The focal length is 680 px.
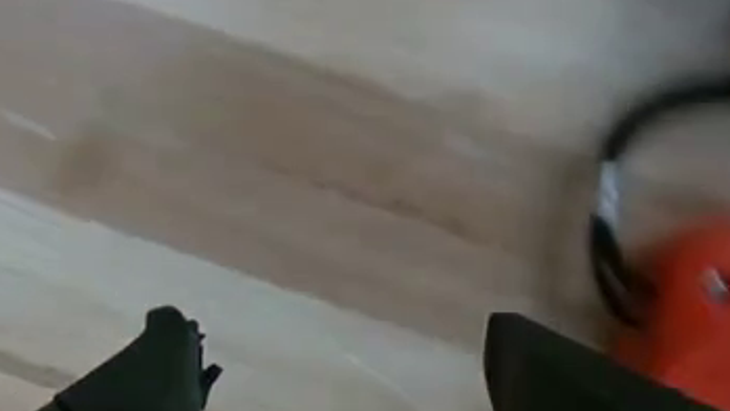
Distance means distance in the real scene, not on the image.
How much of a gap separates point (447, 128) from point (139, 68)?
0.192 ft

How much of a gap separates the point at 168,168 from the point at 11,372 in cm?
6.3

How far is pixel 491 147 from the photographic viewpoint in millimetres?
129

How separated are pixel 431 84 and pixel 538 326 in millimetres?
48

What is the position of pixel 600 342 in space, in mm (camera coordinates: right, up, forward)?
(47, -28, 141)

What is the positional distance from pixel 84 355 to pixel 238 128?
0.206 feet

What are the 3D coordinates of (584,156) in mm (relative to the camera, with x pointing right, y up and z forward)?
(39, 9, 129)

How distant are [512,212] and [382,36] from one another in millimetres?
41

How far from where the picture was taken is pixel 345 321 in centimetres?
14.0

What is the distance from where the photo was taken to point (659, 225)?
13.3 cm

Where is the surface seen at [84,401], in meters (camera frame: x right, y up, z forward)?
(-0.030, -0.021, 0.069)

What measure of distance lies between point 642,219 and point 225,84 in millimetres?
81

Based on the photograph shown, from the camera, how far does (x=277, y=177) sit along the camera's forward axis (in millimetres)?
131

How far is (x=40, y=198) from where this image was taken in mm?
134

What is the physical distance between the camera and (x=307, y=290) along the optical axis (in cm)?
13.8

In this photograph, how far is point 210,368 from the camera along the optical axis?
0.144 meters

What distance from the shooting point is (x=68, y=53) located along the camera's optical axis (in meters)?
0.125

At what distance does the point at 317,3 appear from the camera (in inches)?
4.80
